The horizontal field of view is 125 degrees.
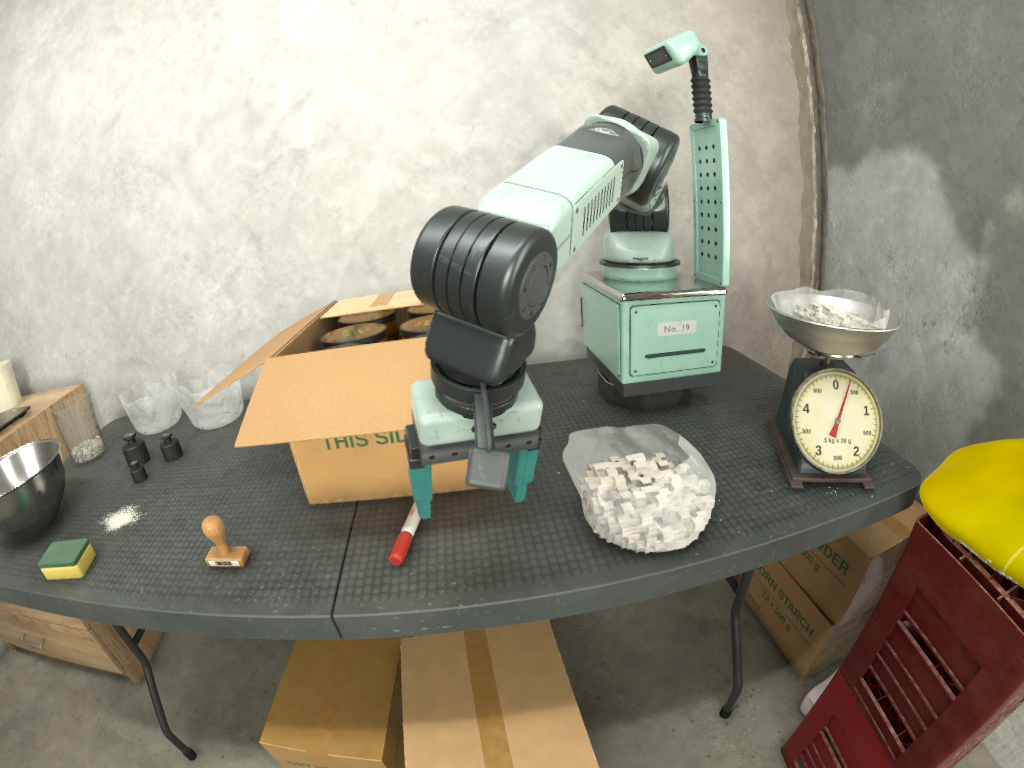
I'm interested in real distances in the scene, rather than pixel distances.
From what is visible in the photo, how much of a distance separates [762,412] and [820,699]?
0.617 metres

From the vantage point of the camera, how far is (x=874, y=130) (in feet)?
2.707

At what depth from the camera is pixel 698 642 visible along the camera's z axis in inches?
44.21

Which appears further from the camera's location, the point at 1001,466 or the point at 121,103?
the point at 121,103

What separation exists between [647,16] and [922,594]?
4.308 ft

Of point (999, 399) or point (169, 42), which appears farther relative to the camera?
point (169, 42)

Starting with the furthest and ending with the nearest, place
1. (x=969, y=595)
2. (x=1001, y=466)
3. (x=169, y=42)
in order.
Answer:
(x=169, y=42)
(x=1001, y=466)
(x=969, y=595)

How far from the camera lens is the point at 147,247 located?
0.923 metres

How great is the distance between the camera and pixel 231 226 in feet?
3.114

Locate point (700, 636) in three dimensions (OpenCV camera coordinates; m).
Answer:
(0.539, 0.723, 1.141)

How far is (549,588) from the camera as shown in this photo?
1.605ft

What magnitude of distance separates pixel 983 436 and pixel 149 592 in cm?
154.3

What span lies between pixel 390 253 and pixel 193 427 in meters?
0.641

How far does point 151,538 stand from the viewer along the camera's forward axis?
0.569 m

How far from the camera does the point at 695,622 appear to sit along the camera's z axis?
1193 millimetres

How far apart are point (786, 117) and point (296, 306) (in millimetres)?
1396

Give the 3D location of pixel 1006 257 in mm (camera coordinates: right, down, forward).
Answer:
(996, -255, 545)

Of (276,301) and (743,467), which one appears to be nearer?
(743,467)

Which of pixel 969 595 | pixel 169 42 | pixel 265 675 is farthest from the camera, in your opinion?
pixel 265 675

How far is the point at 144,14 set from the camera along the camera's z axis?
2.231 ft

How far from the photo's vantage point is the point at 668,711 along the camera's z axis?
0.935 metres

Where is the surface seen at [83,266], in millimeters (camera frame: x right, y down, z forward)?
(-1192, -327, 897)

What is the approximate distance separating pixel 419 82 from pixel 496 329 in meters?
0.915
